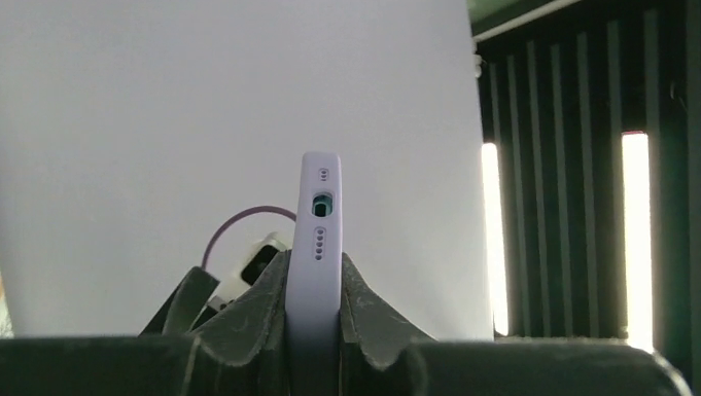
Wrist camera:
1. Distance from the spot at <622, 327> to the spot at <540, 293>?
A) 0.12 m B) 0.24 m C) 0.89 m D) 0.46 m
D
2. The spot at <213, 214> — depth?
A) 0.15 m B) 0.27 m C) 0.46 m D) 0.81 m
D
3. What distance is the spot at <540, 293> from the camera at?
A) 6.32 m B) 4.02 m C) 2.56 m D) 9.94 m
C
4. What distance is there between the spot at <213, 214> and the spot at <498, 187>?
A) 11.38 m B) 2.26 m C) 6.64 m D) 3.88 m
B
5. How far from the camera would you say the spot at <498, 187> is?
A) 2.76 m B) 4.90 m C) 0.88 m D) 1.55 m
A
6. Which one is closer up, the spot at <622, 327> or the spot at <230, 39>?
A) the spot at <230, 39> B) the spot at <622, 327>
A
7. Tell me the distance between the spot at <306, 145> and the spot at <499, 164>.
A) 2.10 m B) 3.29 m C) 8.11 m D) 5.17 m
A
